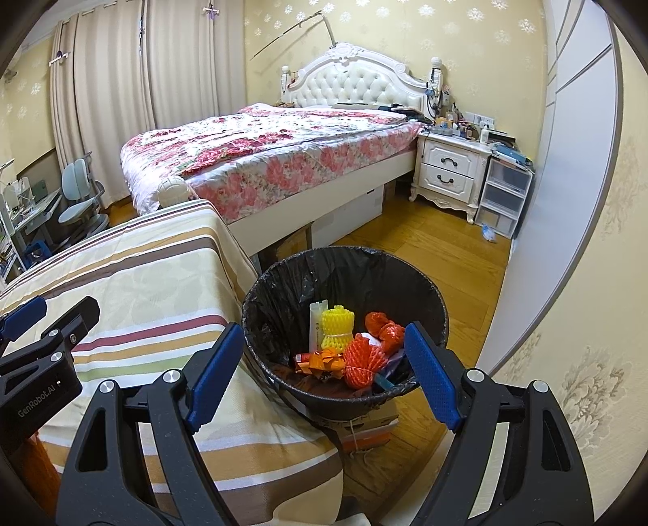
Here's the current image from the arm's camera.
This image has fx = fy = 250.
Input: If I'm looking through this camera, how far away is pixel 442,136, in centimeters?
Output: about 142.4 cm
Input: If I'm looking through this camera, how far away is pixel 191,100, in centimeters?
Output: about 215.4 cm
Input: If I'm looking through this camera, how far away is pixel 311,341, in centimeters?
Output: about 39.0 cm
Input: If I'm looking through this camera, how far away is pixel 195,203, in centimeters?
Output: about 43.2 cm
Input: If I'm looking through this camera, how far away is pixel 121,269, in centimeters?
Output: about 27.0 cm
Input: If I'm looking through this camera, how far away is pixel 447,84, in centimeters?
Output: about 146.3 cm
